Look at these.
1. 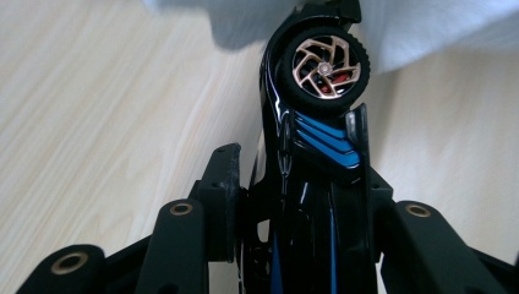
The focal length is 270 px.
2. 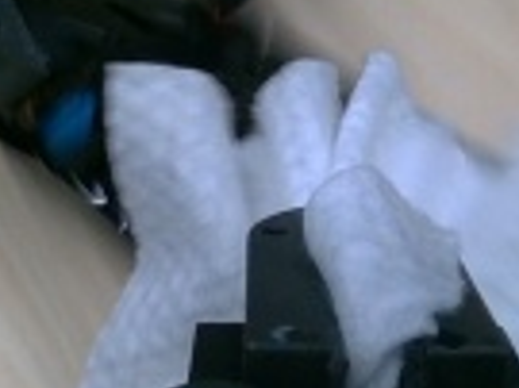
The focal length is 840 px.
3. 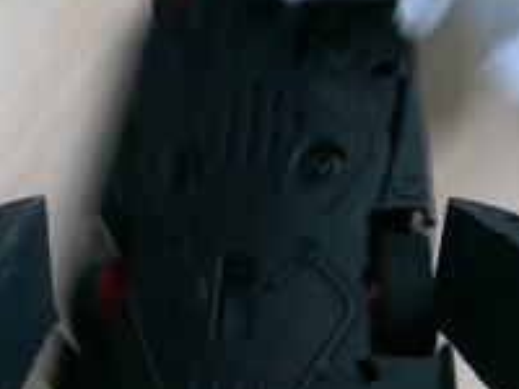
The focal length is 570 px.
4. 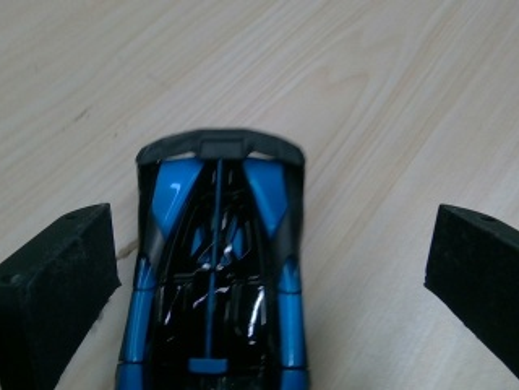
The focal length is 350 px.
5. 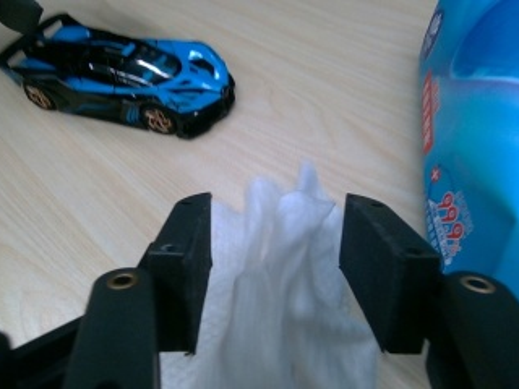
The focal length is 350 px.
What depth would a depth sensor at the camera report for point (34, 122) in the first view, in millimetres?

207mm

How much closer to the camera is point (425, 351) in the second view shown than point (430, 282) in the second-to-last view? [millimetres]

23mm

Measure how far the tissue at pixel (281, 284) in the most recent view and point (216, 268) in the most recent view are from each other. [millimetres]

30mm

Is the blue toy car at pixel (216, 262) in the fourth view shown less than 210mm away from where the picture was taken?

Yes

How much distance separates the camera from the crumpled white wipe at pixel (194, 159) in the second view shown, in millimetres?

124mm

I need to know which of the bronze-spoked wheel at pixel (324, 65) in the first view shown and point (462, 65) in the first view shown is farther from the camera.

Point (462, 65) in the first view shown

